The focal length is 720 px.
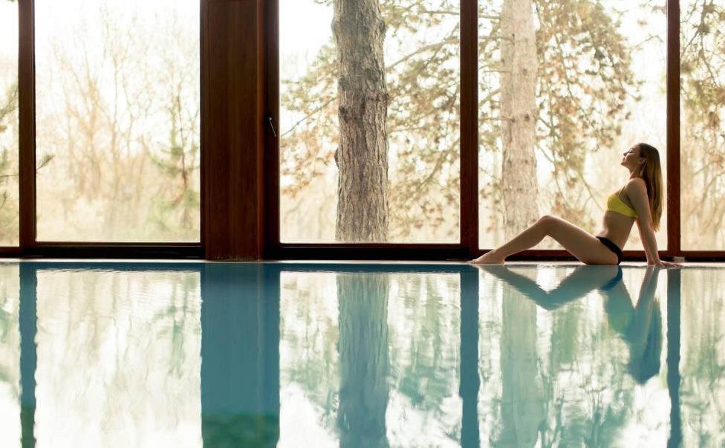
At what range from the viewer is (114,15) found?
5.46 metres

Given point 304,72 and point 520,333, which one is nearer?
point 520,333

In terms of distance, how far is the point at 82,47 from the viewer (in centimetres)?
547

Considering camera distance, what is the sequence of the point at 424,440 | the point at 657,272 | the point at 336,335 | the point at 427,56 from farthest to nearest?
the point at 427,56 > the point at 657,272 > the point at 336,335 > the point at 424,440

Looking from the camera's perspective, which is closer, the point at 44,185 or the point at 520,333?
the point at 520,333

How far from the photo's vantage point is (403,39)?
17.5 feet

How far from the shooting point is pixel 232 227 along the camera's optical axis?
5.13 meters

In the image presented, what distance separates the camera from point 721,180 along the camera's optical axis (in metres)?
5.16

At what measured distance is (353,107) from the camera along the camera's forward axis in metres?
5.38

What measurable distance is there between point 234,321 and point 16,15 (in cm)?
441

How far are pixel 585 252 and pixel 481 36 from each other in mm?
1746

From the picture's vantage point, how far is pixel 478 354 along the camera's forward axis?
5.31ft

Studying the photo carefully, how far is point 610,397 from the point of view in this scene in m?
1.23

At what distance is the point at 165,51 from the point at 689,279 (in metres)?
3.93

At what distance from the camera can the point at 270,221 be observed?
5.34 metres

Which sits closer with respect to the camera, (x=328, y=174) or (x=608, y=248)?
(x=608, y=248)

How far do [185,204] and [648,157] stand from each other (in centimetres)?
326

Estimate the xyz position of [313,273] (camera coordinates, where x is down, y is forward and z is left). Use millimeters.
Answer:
(286, 4156, 284)

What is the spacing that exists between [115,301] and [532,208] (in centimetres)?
348

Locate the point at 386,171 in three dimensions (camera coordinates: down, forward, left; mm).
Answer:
(-391, 5430, -181)

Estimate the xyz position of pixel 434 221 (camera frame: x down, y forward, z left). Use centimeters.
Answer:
(-2, 529, -53)

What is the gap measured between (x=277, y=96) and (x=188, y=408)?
430 cm

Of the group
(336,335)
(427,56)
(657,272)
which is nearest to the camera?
(336,335)
